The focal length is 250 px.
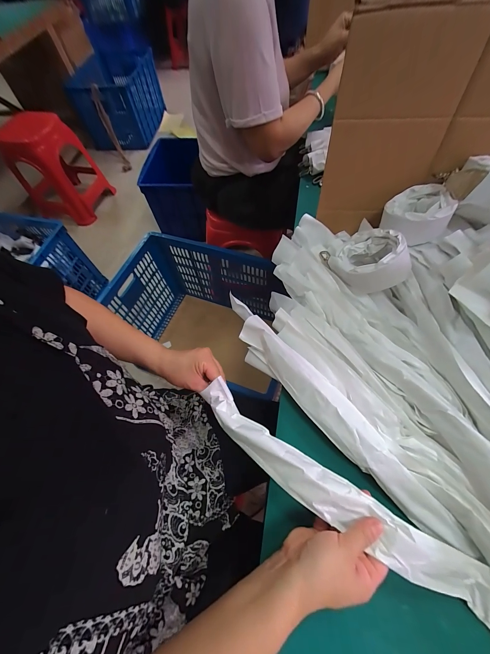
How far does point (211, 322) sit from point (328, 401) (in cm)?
103.6

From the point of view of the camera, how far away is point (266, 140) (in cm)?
60.2

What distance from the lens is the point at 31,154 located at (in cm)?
164.6

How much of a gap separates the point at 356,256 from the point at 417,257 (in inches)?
3.32

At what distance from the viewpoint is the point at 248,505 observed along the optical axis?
0.59 m

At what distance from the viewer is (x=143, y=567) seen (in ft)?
0.64

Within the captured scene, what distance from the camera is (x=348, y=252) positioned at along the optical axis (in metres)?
0.41

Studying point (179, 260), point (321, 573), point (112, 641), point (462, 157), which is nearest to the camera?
point (112, 641)

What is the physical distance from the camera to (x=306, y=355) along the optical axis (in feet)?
1.27

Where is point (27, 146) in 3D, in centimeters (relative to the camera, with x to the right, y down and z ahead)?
(-140.8, -116.7, 162.5)

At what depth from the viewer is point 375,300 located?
1.288 ft

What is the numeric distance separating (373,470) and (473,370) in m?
0.17

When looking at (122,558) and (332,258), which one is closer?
(122,558)

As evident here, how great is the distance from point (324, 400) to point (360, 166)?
1.229 ft

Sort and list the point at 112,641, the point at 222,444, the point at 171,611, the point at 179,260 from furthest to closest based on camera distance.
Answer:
the point at 179,260 → the point at 222,444 → the point at 171,611 → the point at 112,641

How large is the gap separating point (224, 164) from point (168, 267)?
1.976 feet

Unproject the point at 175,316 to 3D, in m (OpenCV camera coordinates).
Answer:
(-0.372, -0.056, 1.339)

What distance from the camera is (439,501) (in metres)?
0.29

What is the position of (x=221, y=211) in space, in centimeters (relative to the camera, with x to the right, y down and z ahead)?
(-8.6, -41.9, 90.7)

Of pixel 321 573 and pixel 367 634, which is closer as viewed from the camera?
pixel 321 573

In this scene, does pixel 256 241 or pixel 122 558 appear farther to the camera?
pixel 256 241

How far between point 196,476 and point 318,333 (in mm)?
283

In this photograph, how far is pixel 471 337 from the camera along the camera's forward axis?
30.8cm
